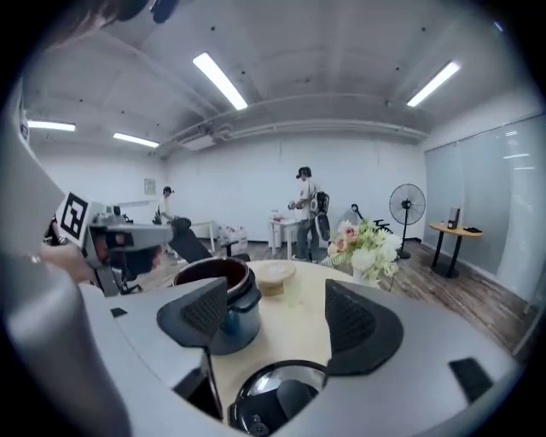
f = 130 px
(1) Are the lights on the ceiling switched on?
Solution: Yes, the long ceiling lights are glowing.
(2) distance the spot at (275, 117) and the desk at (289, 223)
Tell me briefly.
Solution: 8.8 feet or so.
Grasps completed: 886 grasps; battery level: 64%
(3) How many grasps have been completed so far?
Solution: 886 grasps
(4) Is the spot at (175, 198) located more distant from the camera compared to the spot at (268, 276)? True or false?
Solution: true
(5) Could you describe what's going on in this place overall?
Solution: This is a bright room with white walls, a wood-look floor and long ceiling lights, seen past a gripper's two dark ridged fingers. A pale round table in front holds a dark pot, a lid with a black handle and some flowers. Farther back there are two people in caps near white tables, and a standing fan is off to the right.
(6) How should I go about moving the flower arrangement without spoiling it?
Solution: Hold it low down by its base and keep it upright so the petals aren't crushed.
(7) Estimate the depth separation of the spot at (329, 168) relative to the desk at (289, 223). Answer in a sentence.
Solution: The spot at (329, 168) sits 2.1 feet further back.
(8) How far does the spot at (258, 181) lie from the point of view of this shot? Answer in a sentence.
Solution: I'd say 10.8 feet.
